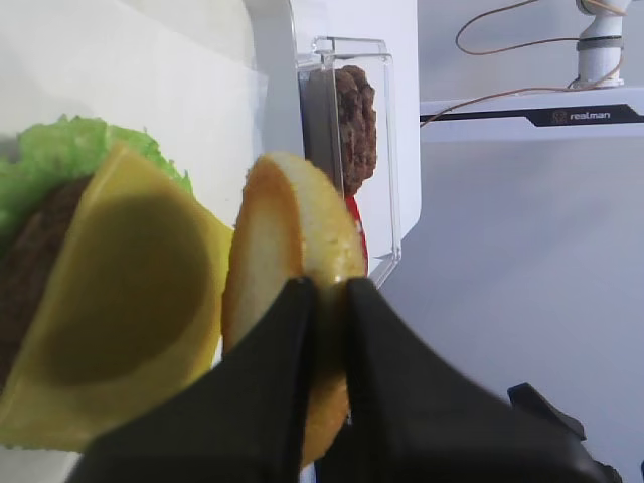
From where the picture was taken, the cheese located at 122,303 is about 6.1 inches away.
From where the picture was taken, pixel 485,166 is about 67.9 inches away.
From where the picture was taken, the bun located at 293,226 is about 5.0 inches away.
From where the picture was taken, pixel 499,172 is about 67.3 inches away.
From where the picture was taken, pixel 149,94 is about 9.0 inches away.
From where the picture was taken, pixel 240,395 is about 2.7 inches away.
